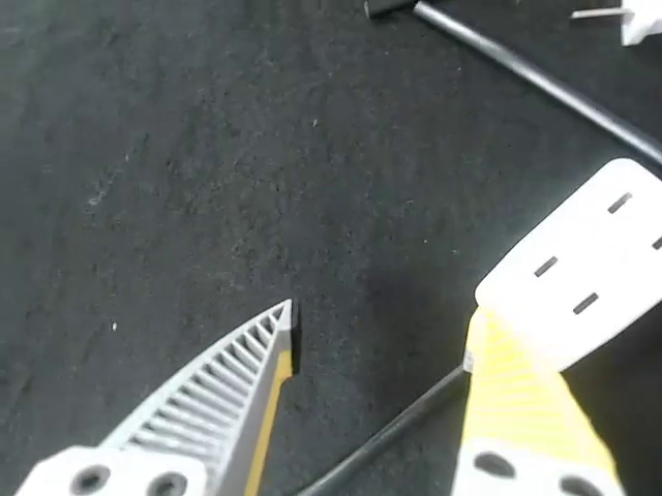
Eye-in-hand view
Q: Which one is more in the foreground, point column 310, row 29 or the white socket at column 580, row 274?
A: white socket at column 580, row 274
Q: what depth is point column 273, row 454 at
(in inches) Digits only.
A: 6
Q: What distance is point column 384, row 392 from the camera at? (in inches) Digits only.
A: 6
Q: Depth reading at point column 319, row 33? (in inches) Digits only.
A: 7
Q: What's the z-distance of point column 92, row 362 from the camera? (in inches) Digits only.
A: 7
